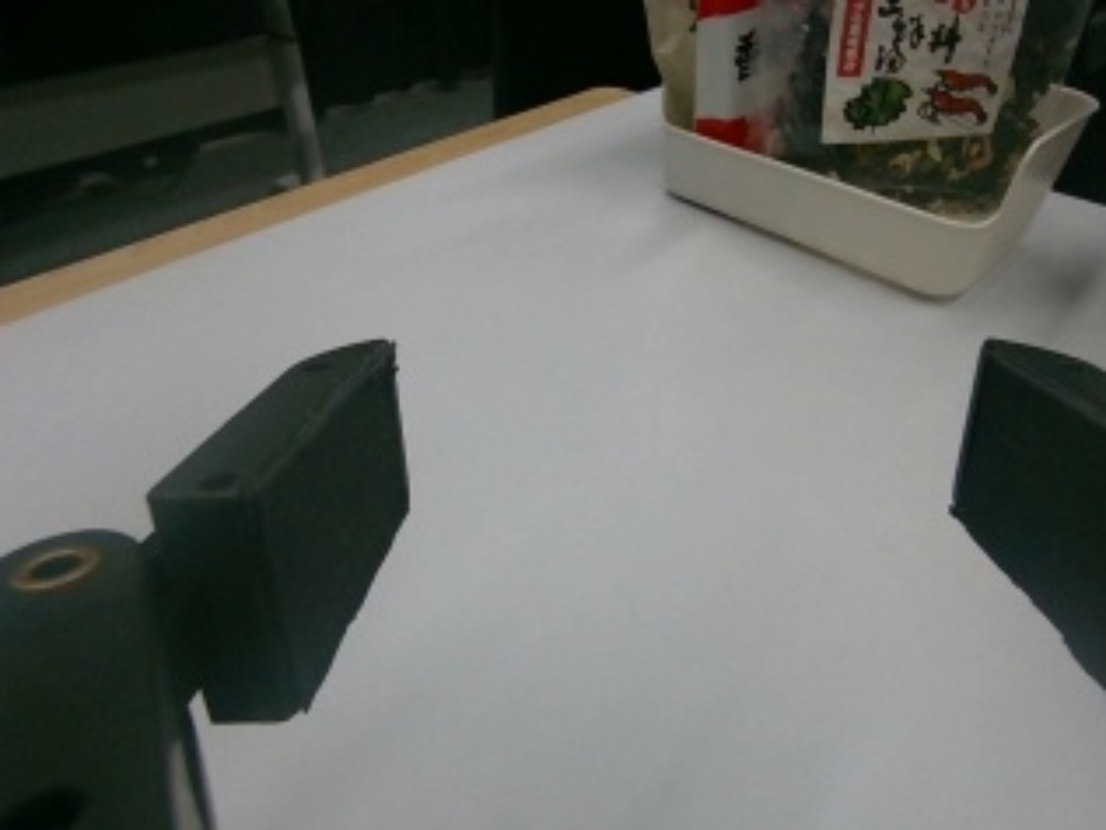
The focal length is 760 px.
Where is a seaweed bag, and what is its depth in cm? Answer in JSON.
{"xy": [883, 92], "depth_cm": 42.8}
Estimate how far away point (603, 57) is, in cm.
147.2
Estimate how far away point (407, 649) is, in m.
0.244
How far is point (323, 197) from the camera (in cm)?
52.5
